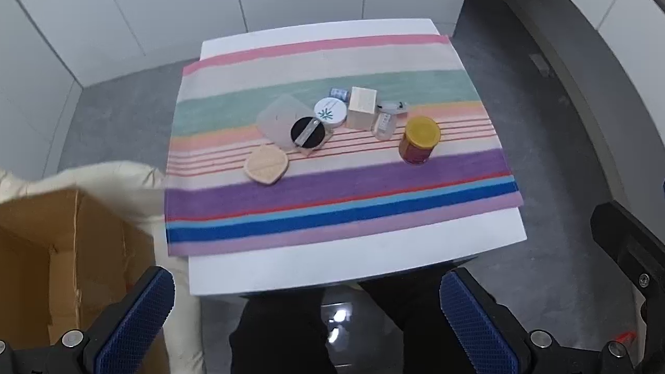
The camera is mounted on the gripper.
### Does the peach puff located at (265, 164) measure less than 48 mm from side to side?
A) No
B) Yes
A)

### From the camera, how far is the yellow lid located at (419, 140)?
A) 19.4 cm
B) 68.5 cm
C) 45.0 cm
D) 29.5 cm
C)

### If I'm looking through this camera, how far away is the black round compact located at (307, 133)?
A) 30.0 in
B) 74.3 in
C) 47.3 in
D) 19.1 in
D)

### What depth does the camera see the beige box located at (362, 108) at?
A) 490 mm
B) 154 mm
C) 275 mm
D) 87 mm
A)

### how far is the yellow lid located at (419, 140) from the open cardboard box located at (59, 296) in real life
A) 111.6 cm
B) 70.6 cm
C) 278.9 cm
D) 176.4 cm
B)

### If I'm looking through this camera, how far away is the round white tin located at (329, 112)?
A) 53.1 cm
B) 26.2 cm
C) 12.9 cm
A)

